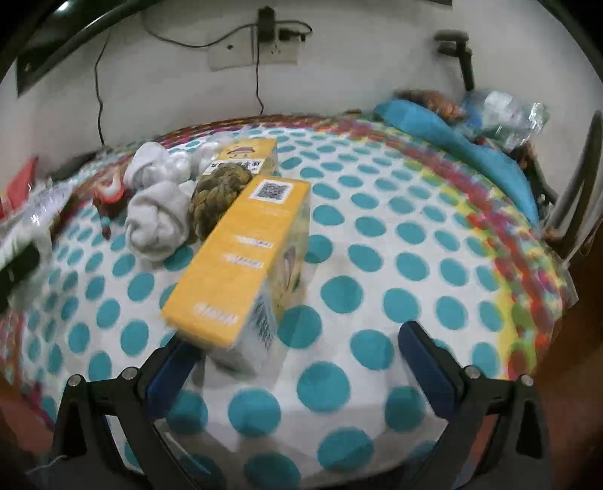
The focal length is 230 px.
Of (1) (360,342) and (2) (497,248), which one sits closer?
(1) (360,342)

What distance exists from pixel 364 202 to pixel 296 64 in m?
0.363

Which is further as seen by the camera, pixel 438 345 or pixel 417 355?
pixel 438 345

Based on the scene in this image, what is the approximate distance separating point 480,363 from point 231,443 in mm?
138

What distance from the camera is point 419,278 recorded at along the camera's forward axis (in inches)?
5.38

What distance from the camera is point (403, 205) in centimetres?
19.0

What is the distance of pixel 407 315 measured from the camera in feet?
0.393

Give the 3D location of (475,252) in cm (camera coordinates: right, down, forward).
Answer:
(14.4, -0.3, 15.2)

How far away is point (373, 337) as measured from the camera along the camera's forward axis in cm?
11.2

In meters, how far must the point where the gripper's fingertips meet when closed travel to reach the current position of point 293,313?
0.010

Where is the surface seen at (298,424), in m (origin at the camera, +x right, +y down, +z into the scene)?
(-0.001, 0.075, 0.084)

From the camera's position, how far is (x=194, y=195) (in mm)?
134

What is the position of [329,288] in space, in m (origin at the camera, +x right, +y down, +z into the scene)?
(0.017, 0.019, 0.133)

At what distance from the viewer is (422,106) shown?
0.300 metres

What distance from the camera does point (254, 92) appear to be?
374 millimetres

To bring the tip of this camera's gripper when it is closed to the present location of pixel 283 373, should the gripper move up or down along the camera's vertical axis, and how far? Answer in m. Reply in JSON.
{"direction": "down", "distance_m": 0.019}

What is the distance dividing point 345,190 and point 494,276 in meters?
0.152

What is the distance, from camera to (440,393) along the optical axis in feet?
0.202

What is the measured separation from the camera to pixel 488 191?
22.4cm

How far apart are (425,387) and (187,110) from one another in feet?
1.798

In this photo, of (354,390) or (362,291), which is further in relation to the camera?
(362,291)

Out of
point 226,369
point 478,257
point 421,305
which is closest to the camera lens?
point 226,369

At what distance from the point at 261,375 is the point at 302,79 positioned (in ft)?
1.595

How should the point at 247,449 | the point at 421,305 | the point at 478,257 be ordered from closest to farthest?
the point at 247,449 < the point at 421,305 < the point at 478,257

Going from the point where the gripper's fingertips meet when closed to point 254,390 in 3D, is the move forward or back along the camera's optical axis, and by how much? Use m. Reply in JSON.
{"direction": "back", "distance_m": 0.035}

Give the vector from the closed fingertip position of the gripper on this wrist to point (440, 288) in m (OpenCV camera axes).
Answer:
(0.090, -0.016, 0.002)

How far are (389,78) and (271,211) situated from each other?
0.493 metres
